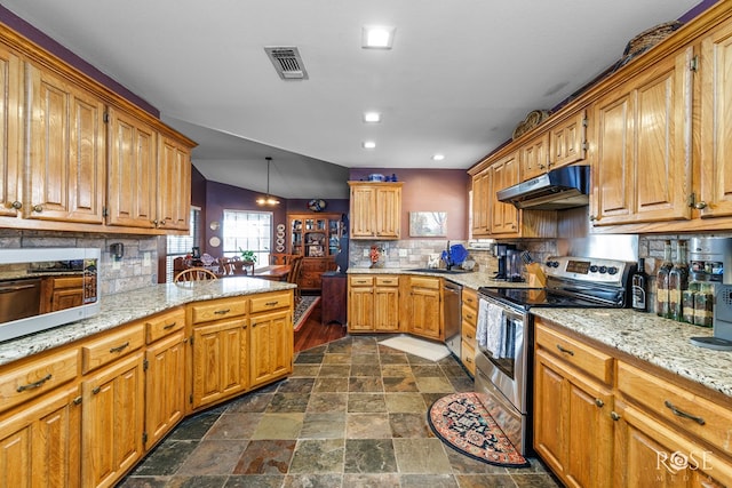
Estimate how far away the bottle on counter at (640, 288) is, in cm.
175.2
